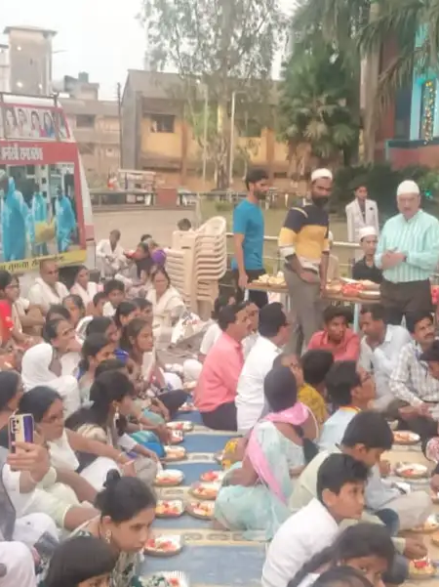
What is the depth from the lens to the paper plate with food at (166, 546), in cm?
459.8
